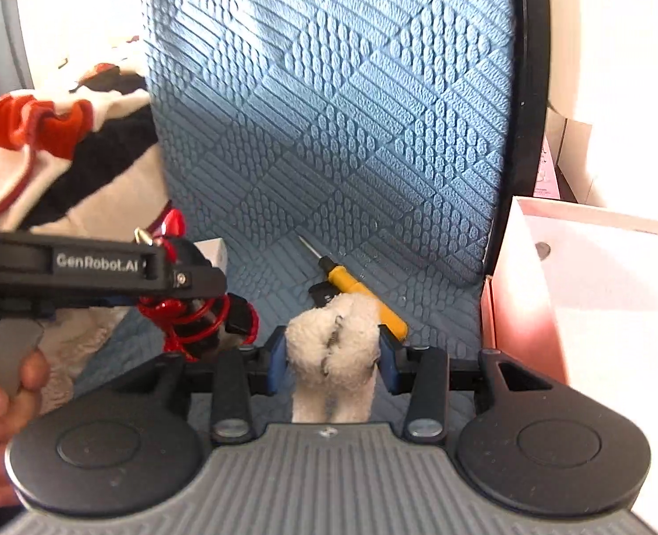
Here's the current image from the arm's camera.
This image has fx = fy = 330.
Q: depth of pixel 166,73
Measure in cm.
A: 26.4 cm.
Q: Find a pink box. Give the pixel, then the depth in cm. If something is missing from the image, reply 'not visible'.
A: 581,299, 25.4 cm
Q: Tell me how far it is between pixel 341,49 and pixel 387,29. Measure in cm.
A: 4.1 cm.
